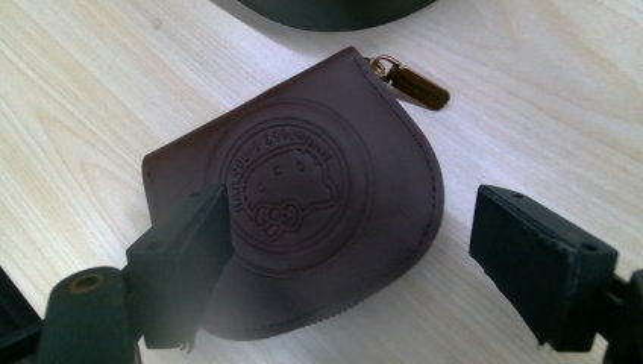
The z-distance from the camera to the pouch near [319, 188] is 11.6 centimetres.
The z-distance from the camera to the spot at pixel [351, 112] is 11.8 centimetres.
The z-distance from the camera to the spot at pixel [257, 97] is 12.7 centimetres.
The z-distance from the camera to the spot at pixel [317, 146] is 11.8 centimetres.
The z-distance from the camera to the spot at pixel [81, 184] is 16.8 centimetres.
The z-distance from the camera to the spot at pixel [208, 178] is 12.4 centimetres.
